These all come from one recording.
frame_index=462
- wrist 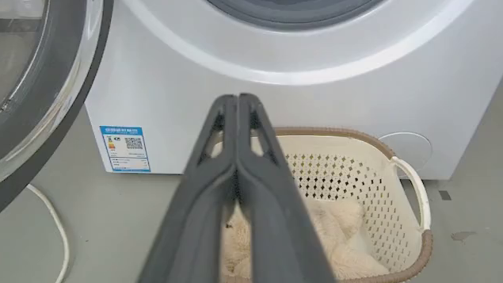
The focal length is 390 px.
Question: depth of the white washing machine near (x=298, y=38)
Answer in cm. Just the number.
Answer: 52

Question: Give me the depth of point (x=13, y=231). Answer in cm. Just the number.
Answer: 65

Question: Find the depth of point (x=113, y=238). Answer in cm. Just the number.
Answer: 64

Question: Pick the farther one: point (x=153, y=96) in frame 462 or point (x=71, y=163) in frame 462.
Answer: point (x=71, y=163) in frame 462

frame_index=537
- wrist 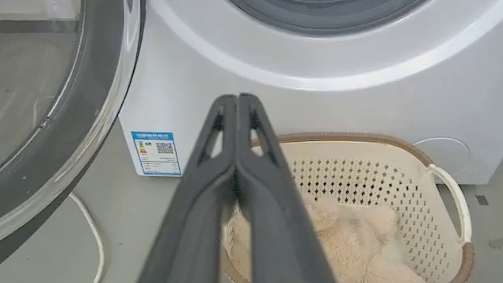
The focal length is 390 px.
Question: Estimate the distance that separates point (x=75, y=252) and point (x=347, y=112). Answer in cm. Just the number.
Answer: 48

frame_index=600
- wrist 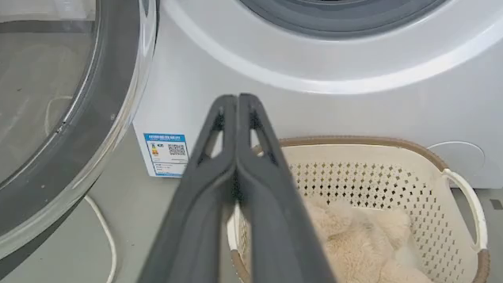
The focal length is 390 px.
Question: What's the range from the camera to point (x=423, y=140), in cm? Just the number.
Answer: 59

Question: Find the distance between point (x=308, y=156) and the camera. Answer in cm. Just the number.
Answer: 61

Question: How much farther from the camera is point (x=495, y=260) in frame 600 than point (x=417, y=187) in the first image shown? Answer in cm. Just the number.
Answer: 12

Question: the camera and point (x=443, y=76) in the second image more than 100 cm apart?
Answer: no

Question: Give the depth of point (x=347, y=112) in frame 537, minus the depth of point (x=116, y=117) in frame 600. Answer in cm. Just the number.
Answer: 26

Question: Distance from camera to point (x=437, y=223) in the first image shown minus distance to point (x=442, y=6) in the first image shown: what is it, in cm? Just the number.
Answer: 20

